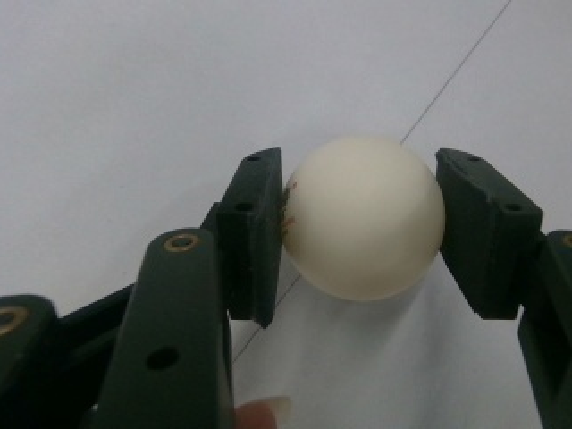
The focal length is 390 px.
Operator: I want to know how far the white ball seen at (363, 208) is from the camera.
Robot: 7.3 centimetres.
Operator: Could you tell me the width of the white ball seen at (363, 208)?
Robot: 3.5 centimetres.
